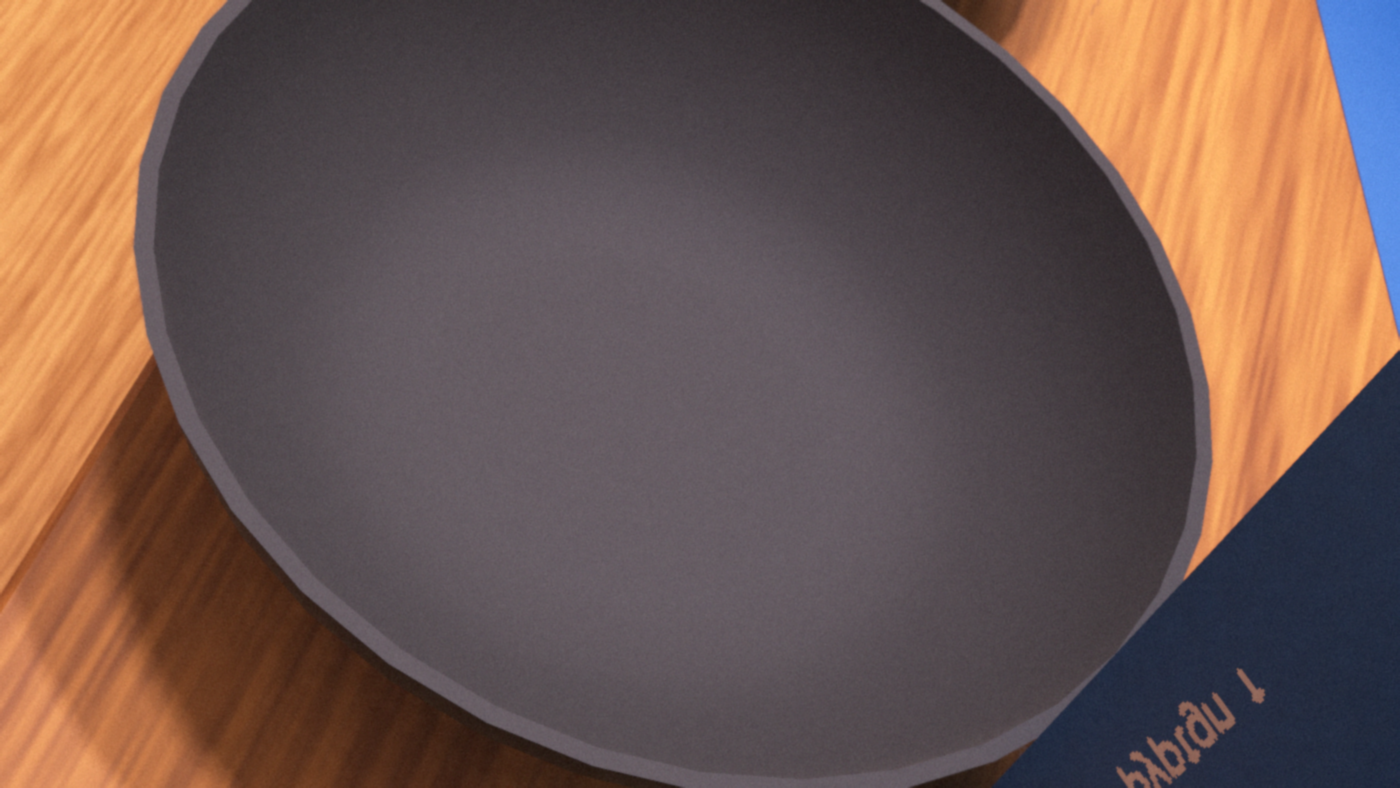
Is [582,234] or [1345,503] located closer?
[1345,503]

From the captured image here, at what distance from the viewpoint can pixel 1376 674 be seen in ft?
0.935

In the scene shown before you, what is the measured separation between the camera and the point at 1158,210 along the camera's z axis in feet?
1.644

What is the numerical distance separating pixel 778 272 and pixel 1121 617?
4.07 inches

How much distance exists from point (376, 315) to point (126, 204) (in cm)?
85.0

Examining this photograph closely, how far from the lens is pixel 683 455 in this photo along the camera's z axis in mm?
421

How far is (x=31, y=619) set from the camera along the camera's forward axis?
1.211ft

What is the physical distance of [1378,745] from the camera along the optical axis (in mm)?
288

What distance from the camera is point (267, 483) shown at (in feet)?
1.221

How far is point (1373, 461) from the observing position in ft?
0.903

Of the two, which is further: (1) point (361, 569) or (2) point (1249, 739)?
(1) point (361, 569)

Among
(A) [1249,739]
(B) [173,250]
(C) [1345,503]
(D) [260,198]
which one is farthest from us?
(D) [260,198]

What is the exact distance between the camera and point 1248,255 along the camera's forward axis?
1.646 ft

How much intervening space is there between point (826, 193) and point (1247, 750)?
0.175m

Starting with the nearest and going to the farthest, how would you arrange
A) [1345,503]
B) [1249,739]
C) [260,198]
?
[1345,503] → [1249,739] → [260,198]

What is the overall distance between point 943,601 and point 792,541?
2.8cm

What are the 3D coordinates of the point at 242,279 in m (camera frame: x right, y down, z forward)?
(-0.075, -0.019, 0.394)

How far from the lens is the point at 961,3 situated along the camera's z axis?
51.9 centimetres

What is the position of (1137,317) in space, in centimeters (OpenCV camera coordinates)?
(7.8, -1.4, 42.6)

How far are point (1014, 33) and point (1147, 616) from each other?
7.09 inches

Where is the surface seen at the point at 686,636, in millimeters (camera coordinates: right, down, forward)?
(-2, 40, 399)

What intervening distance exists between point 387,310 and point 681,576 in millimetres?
70
